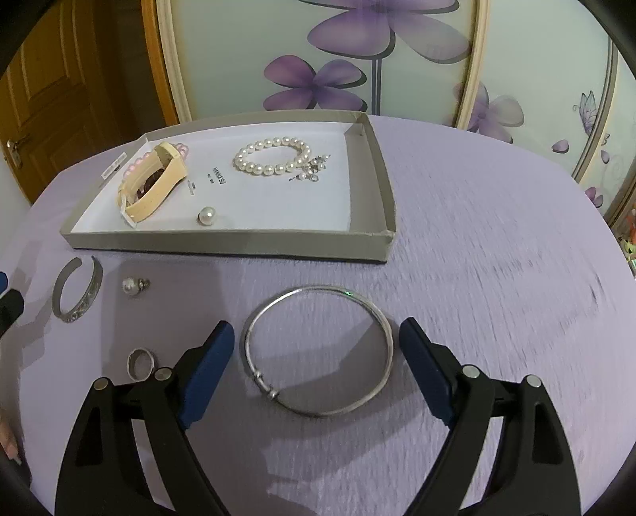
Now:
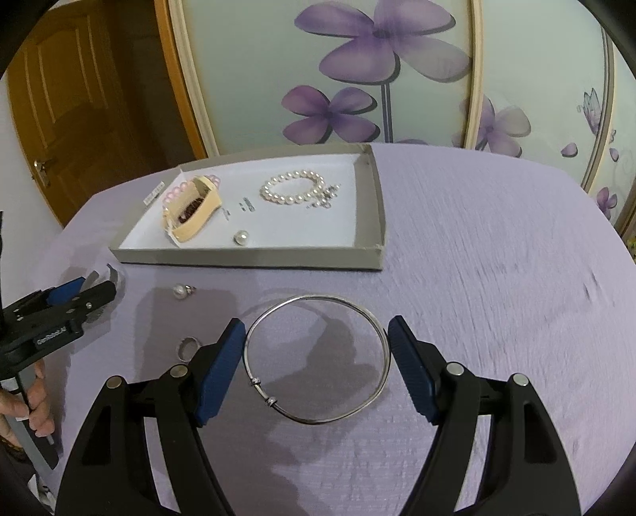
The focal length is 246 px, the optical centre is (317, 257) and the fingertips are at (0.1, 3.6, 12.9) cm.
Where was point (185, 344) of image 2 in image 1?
[135, 357]
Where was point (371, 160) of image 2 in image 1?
[365, 130]
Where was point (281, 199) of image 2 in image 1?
[257, 169]
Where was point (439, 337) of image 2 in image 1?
[458, 349]
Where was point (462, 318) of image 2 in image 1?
[482, 326]
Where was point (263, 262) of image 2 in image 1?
[233, 248]
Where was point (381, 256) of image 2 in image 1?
[389, 245]
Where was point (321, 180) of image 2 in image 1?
[307, 149]
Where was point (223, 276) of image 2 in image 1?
[184, 266]
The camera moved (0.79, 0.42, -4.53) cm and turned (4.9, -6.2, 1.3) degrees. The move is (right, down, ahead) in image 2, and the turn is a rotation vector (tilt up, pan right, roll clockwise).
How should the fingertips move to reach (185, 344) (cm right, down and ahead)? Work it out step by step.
Same point in image 1: (135, 357)
Lens distortion: too large to triangulate
Depth ≈ 15.6 cm
Right of the camera ≈ -9.8 cm
Down from the camera ≈ 6.4 cm
Offset = (right, down, depth) - fingertips = (-9.8, 6.4, 15.6) - (0.1, 3.6, 12.9) = (-9.9, 2.8, 2.7) cm
Between the fingers? no
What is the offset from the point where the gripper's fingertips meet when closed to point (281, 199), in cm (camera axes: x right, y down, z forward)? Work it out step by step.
Same point in image 1: (257, 169)
Lens distortion: small
Without the rotation = (257, 169) rotated by (-4.9, 6.2, -1.3) degrees = (284, 195)
Disparity in y = 195 - 199 = -4 px, too small to triangulate
Depth ≈ 25.3 cm
Right of the camera ≈ -3.8 cm
Down from the camera ≈ -6.2 cm
Offset = (right, down, depth) - fingertips = (-3.8, -6.2, 25.3) - (0.1, 3.6, 12.9) = (-3.9, -9.8, 12.4) cm
Between the fingers? no
